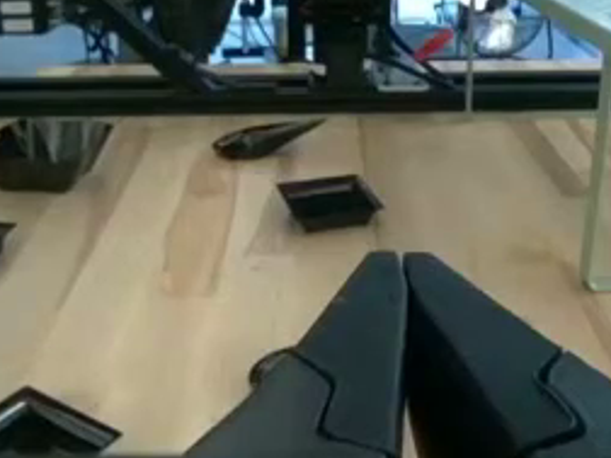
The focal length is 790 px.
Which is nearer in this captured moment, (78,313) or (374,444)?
(374,444)

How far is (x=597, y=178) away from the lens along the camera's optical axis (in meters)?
0.430

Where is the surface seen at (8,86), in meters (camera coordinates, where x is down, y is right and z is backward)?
(-0.144, -0.296, -0.793)

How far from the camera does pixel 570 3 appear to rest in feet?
1.545

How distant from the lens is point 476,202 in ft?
1.875

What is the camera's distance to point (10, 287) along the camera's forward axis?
47.8 centimetres

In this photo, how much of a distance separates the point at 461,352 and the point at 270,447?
25 mm

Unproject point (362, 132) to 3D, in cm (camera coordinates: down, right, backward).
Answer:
(-8.9, 5.3, -71.1)

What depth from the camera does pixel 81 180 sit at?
2.047ft

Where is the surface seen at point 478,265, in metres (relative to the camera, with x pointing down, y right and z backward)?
(0.022, 0.108, -0.488)

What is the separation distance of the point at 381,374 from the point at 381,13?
0.689 metres

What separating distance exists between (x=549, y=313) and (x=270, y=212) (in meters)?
0.211

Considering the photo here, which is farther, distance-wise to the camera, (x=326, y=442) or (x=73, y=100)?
(x=73, y=100)

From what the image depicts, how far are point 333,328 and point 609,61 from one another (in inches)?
14.59

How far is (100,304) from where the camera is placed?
459 millimetres

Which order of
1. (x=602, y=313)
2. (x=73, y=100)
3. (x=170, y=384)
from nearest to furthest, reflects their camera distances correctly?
(x=170, y=384) → (x=602, y=313) → (x=73, y=100)

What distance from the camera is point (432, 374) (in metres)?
0.085

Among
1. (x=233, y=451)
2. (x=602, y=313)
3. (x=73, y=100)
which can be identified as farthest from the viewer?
(x=73, y=100)

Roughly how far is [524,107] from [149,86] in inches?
14.70

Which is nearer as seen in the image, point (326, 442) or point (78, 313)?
point (326, 442)

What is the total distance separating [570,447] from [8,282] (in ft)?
1.538

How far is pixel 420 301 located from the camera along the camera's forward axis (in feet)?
0.292

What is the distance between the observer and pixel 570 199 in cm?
57.2
